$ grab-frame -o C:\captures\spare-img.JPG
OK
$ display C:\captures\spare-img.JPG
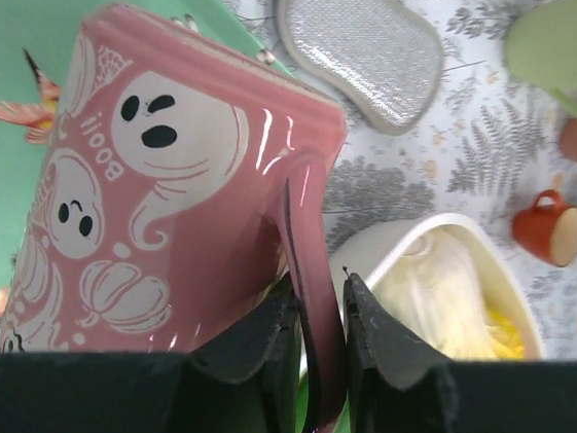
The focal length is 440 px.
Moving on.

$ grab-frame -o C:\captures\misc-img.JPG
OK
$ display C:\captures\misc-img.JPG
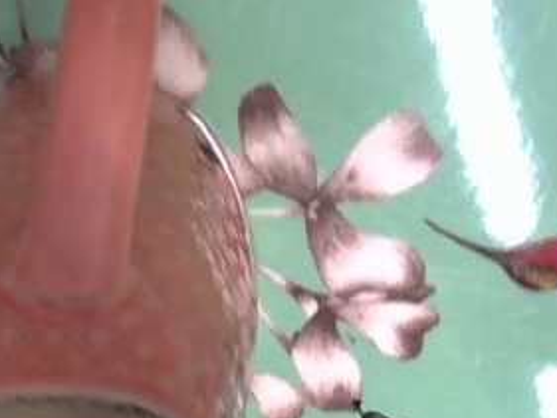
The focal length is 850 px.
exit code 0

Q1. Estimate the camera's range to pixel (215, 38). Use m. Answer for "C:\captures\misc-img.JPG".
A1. 0.171 metres

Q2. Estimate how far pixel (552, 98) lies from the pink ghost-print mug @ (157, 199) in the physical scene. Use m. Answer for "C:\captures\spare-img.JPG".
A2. 0.435 metres

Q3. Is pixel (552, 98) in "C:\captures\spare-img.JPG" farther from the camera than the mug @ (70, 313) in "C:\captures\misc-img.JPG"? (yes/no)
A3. Yes

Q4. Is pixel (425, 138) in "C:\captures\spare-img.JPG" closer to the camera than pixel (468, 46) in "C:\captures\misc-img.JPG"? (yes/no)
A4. No

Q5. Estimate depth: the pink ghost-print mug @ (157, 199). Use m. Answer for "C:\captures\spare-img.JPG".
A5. 0.113 metres

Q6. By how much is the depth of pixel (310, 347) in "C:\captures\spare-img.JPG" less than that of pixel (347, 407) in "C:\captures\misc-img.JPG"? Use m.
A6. 0.105 metres

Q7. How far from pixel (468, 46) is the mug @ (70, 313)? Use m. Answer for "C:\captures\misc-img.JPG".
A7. 0.108 metres

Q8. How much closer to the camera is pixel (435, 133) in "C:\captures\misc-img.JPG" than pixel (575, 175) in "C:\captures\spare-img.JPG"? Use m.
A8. 0.319 metres

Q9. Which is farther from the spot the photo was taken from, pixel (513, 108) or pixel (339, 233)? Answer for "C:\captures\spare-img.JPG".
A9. Pixel (513, 108)

